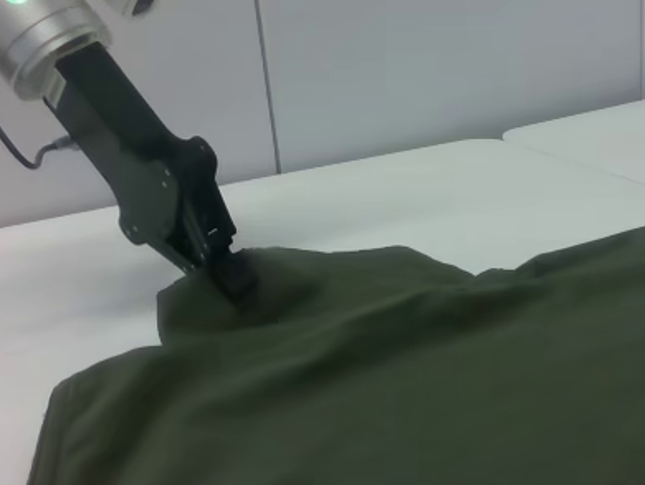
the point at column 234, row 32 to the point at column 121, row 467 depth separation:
42.4 centimeters
